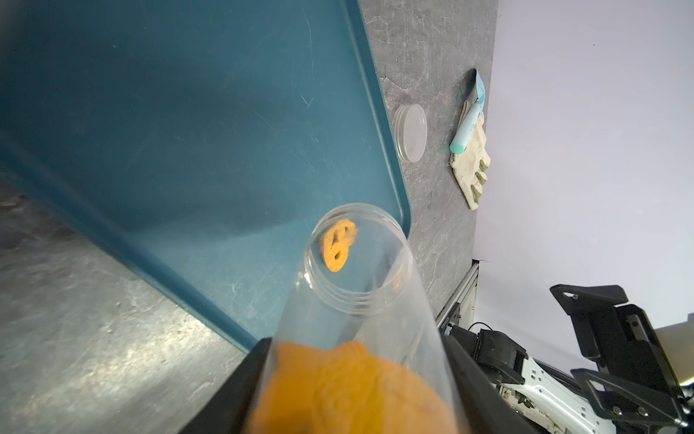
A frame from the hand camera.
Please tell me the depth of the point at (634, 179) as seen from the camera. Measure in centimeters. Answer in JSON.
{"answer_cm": 53.5}
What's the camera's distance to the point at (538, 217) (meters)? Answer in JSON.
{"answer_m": 0.655}
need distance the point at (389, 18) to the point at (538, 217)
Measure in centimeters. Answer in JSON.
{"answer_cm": 65.2}
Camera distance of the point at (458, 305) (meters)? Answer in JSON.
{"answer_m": 0.617}
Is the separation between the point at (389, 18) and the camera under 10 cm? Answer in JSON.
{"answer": false}
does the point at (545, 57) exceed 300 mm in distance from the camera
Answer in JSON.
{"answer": true}
